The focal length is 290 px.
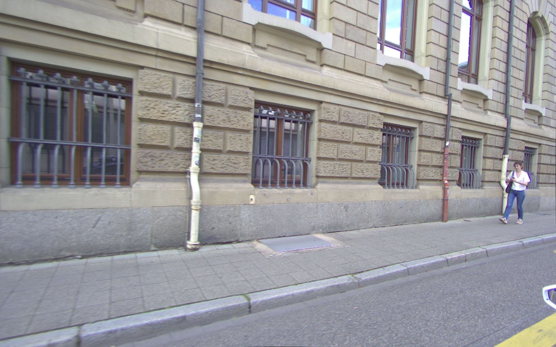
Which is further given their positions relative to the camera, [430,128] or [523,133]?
[523,133]

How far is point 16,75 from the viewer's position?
3.74m

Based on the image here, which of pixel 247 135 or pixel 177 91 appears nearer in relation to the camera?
pixel 177 91

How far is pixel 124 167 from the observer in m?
4.59

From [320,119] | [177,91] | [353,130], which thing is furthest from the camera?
[353,130]

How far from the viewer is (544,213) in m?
10.5

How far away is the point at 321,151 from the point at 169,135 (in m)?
3.07

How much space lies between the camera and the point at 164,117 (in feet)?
14.9

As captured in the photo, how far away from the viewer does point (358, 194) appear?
262 inches

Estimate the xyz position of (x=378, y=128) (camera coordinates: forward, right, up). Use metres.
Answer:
(7.24, 2.50, 1.16)

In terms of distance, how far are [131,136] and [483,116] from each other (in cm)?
1030

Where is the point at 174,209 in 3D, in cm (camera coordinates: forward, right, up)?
(458, -170, -53)

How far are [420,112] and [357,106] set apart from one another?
230 centimetres

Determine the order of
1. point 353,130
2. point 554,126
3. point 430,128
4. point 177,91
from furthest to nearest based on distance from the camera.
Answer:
point 554,126 > point 430,128 > point 353,130 > point 177,91

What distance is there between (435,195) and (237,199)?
19.8 ft

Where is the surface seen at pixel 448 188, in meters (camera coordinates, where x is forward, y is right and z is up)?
(8.56, 5.07, -0.39)

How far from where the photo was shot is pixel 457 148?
8.83m

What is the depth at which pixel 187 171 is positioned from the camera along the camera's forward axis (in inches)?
187

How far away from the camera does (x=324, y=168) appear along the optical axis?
6.18 meters

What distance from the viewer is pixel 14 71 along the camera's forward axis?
3.91 meters

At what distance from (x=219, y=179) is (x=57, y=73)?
2.74 metres

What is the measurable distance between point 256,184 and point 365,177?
296 cm
